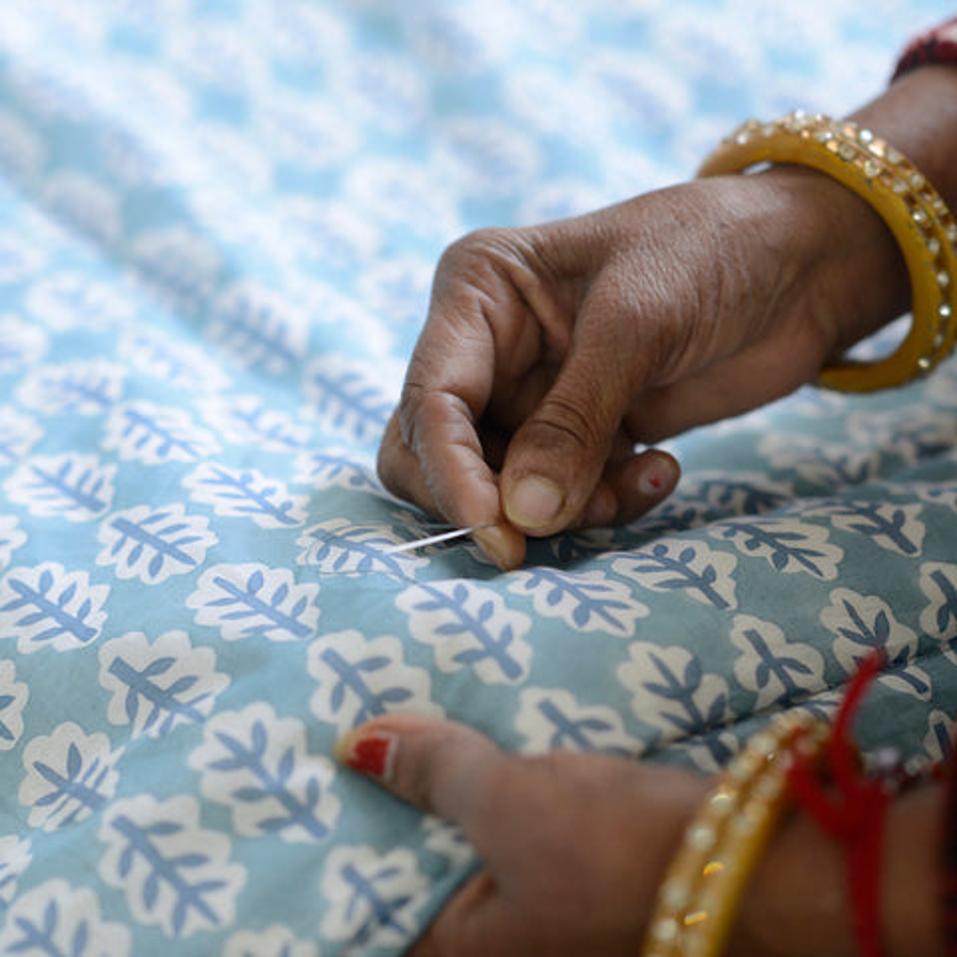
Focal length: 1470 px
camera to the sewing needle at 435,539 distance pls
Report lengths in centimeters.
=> 27.1 centimeters
